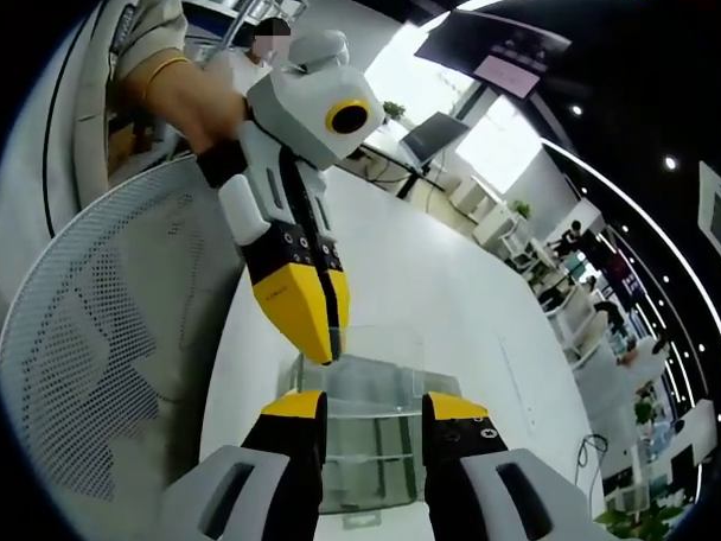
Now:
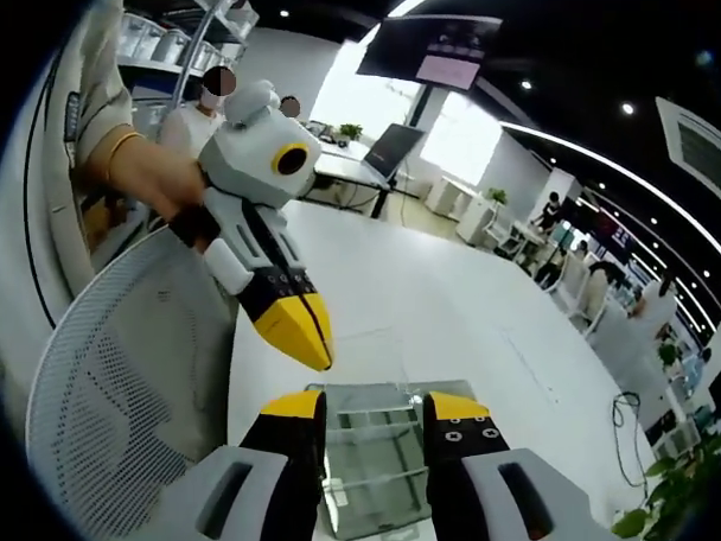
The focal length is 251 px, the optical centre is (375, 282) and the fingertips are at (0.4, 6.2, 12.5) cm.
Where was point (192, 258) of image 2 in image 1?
[212, 196]
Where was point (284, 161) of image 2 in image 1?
[340, 118]
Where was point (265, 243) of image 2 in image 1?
[294, 199]
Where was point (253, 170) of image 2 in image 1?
[303, 117]
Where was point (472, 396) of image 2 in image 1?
[461, 395]
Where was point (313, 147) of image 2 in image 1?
[377, 110]
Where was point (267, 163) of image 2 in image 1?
[322, 114]
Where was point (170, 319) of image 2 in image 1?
[174, 252]
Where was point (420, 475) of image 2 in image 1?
[394, 461]
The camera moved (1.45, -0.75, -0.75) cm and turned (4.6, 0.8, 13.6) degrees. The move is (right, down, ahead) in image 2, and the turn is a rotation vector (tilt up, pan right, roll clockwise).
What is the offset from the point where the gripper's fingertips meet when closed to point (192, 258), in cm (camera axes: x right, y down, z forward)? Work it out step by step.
Match in image 1: (212, 196)
Lens distortion: too large to triangulate
Depth by eye ≈ 22.3 cm
Right of the camera ≈ -20.1 cm
Down from the camera ≈ -2.6 cm
From the fingertips = (right, down, depth) − fingertips = (-20.1, -2.6, 22.3) − (0.4, 6.2, 12.5) = (-20.5, -8.8, 9.8) cm
Between the fingers? no
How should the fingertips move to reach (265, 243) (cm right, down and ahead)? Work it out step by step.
Match in image 1: (294, 199)
Lens distortion: too large to triangulate
Depth by eye ≈ 16.4 cm
Right of the camera ≈ -7.8 cm
Down from the camera ≈ -2.7 cm
From the fingertips = (right, down, depth) − fingertips = (-7.8, -2.7, 16.4) − (0.4, 6.2, 12.5) = (-8.2, -8.9, 3.9) cm
Between the fingers? no
